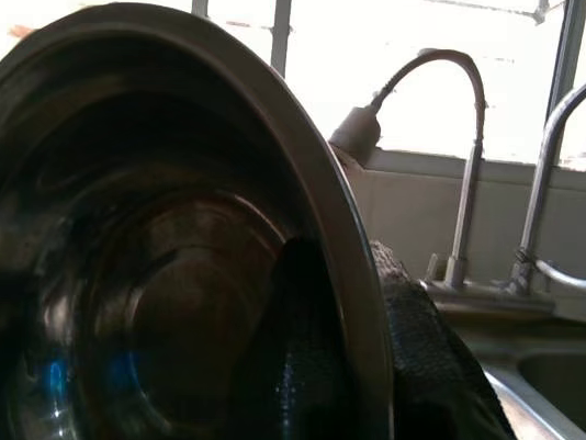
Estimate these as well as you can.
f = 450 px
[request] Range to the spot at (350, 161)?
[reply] approx. 0.364 m
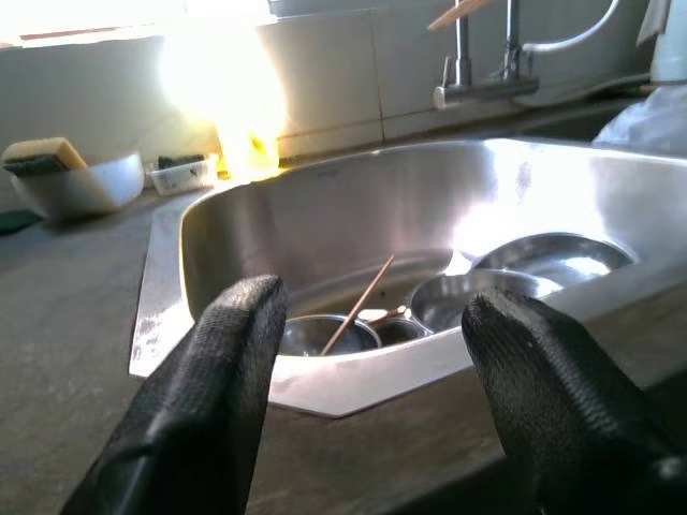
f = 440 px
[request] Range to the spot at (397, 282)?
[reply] approx. 0.654 m
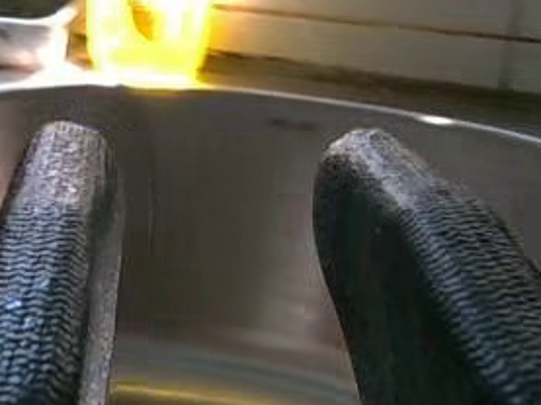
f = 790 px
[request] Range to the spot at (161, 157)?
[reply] approx. 0.501 m
